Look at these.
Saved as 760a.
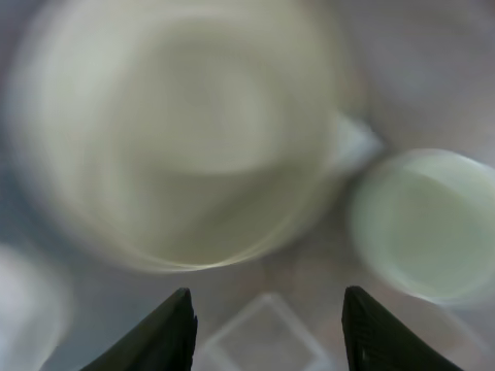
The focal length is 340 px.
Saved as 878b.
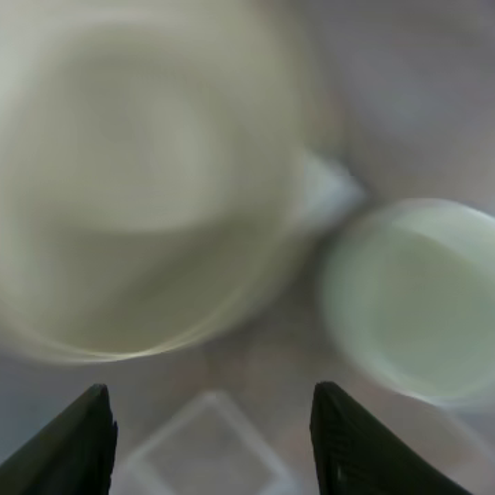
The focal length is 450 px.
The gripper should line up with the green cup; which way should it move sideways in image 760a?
right
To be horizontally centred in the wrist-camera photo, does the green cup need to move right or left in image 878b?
left
